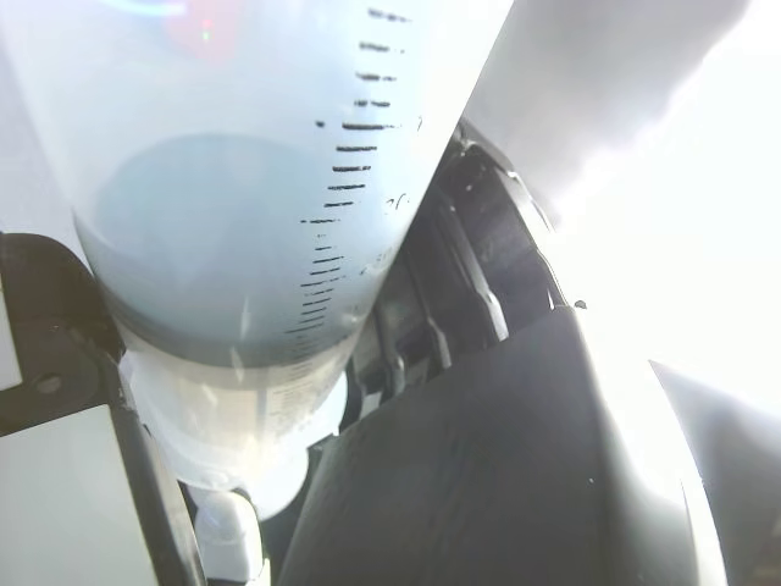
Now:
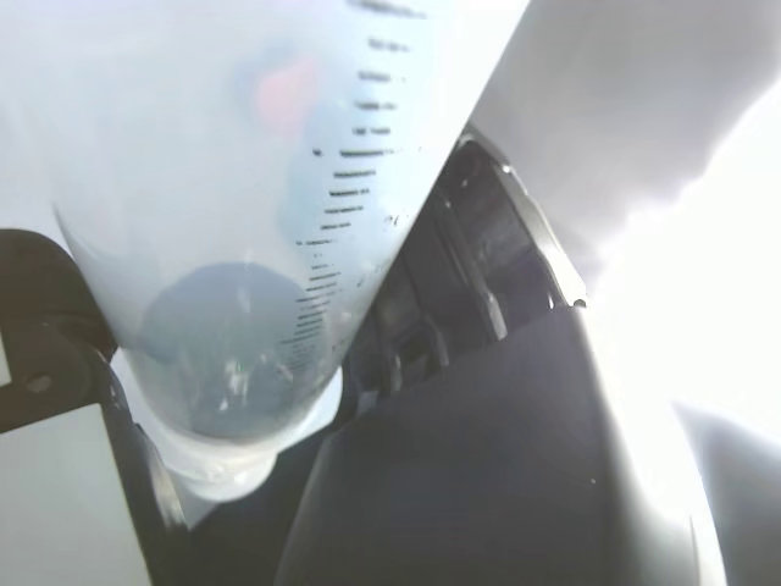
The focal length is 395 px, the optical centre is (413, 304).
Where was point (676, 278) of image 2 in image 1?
[638, 241]
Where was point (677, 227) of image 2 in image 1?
[640, 188]
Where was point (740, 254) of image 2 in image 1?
[701, 215]
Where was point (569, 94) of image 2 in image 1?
[529, 42]
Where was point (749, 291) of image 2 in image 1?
[710, 253]
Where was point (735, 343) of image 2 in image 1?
[695, 307]
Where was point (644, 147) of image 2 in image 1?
[607, 101]
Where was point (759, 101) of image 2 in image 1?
[724, 52]
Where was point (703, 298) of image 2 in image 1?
[665, 261]
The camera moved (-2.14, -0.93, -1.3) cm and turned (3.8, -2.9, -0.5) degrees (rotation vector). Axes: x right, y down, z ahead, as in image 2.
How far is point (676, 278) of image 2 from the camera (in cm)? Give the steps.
In image 1: (638, 241)
Lens distortion: small
Without the rotation = (638, 241) rotated by (-3.8, 2.9, 0.5) degrees = (664, 268)
Parallax in x = 664 - 676 = -12 px
Pixels from centre = 664 - 413 = 251 px
Depth = (focal length · move right - pixels from centre · move ahead) / parallax = (395 · (-2.14) - 251 · (-1.3)) / (-12) = (-845.3 - (-326.3)) / (-12) = -519 / (-12) = 43.2 cm
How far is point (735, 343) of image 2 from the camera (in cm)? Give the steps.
In image 1: (695, 307)
Lens distortion: small
Without the rotation = (695, 307) rotated by (-3.8, 2.9, 0.5) degrees = (727, 337)
Parallax in x = 727 - 735 = -8 px, too small to triangulate
Depth by eye ≈ 45.6 cm
